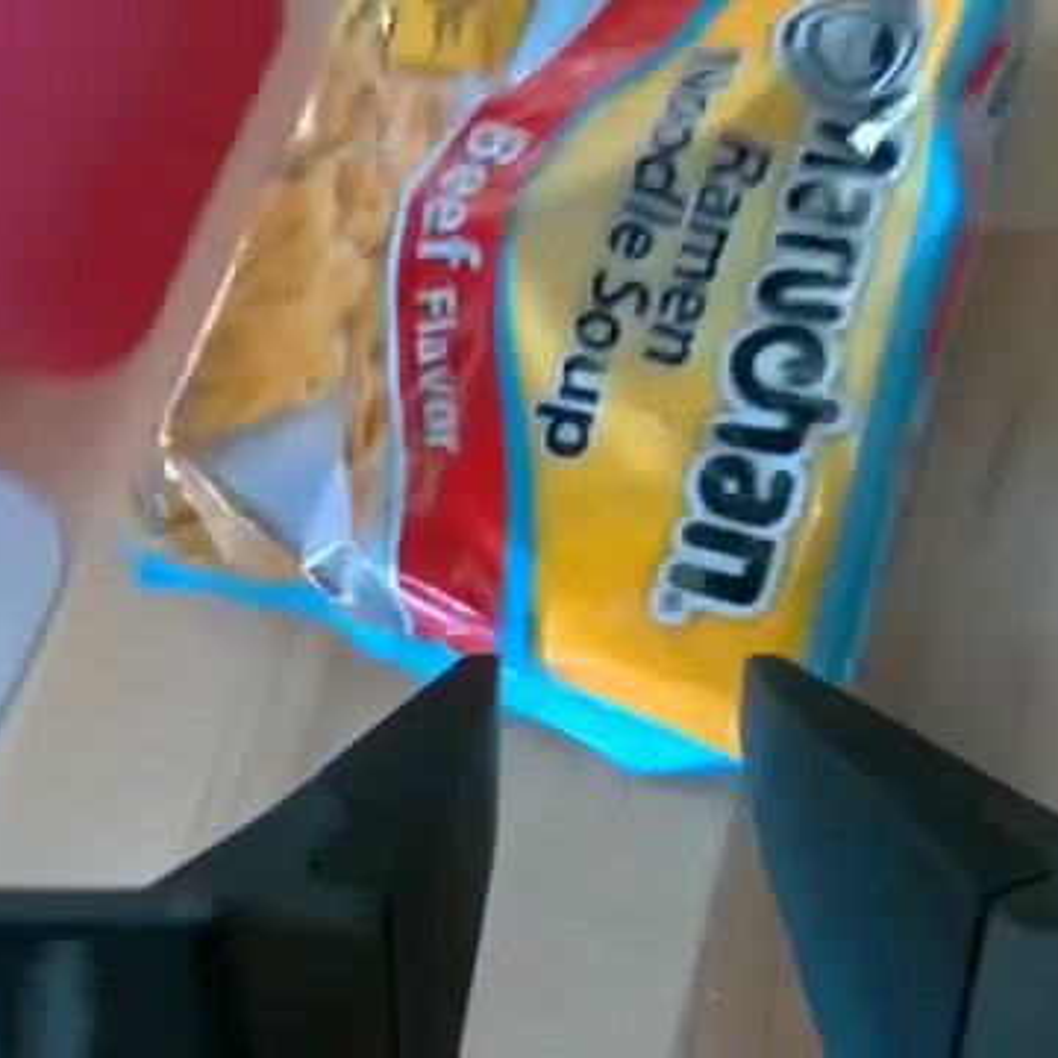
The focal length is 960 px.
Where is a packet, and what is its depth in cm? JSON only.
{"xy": [545, 412], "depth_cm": 12.4}
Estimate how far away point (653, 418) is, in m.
0.122
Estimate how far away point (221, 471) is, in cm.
13.5
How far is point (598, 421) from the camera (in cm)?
12.3
